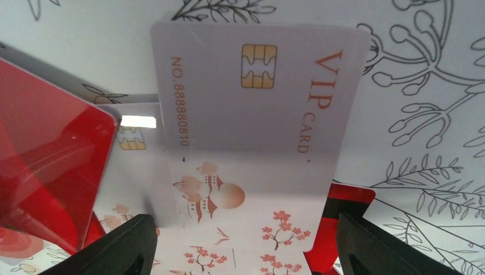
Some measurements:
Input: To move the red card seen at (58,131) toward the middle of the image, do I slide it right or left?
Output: right
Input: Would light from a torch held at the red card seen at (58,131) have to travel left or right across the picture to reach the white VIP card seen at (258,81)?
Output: right
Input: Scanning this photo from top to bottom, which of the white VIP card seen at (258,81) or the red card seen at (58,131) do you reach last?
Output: the red card
